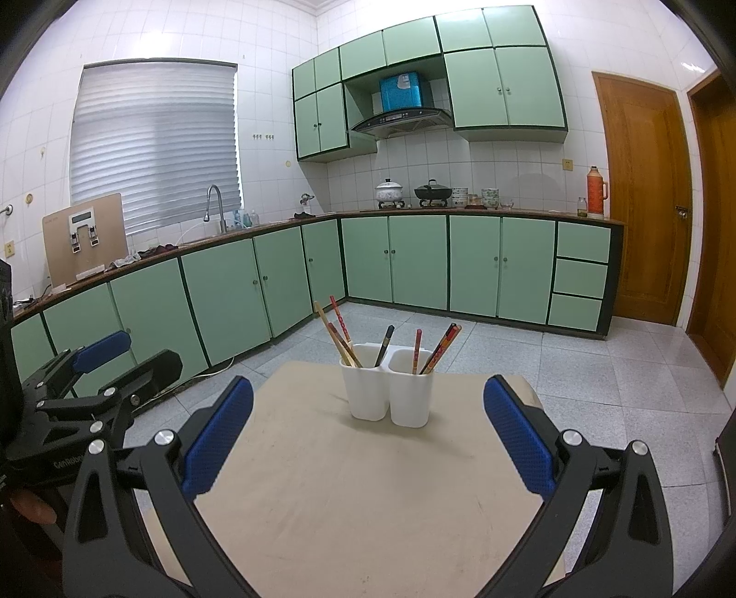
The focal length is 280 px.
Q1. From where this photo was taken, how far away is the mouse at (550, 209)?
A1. No mouse in view, so I can't say.

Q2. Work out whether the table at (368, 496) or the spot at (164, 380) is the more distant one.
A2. The table at (368, 496)

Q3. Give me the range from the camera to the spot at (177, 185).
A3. 1.56m

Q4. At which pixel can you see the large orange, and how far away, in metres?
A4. The camera can't see the large orange from here.

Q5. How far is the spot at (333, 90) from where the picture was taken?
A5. 1.95m

